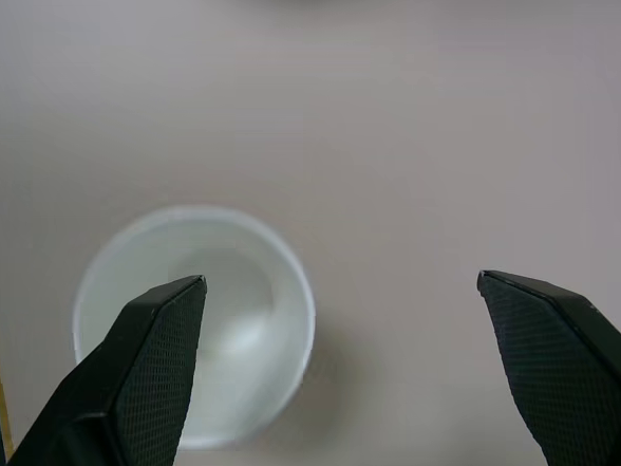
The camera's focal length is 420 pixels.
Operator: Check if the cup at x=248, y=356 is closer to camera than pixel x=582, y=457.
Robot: no
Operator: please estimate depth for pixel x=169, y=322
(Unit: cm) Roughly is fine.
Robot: 8cm.
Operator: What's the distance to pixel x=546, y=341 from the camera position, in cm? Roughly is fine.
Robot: Roughly 8cm.
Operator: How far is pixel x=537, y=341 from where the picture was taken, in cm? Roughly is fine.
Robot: About 8cm from the camera.
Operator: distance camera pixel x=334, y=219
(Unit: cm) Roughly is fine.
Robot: About 22cm.
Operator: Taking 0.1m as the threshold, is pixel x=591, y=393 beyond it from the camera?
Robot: no
